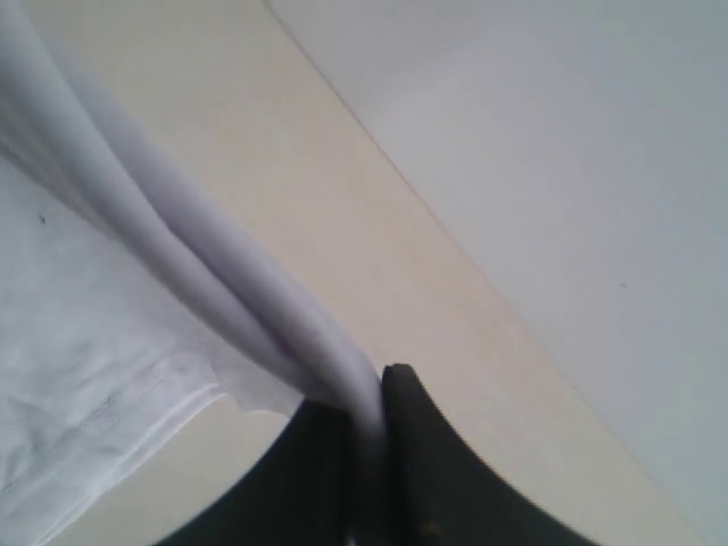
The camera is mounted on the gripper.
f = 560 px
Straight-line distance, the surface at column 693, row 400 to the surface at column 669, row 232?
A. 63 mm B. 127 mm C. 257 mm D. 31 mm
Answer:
B. 127 mm
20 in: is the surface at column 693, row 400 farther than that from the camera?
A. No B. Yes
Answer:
A. No
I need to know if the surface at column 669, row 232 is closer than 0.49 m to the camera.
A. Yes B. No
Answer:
A. Yes
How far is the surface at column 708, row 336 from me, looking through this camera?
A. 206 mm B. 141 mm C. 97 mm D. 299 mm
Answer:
D. 299 mm
